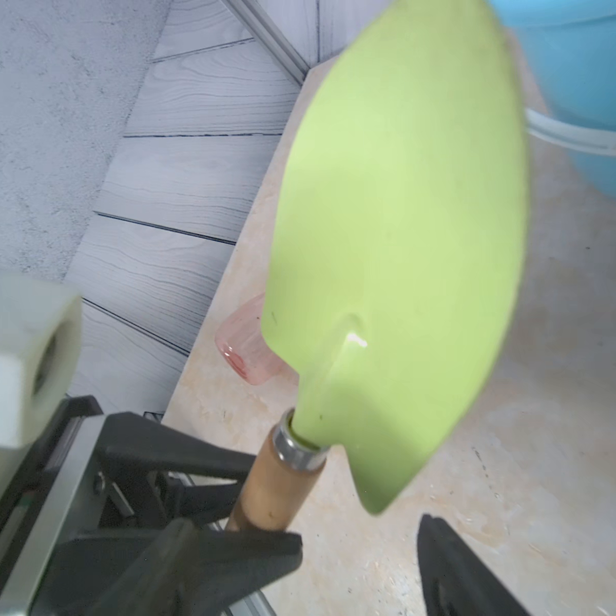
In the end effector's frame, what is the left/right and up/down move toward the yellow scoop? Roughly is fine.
1 in right; 3 in up.
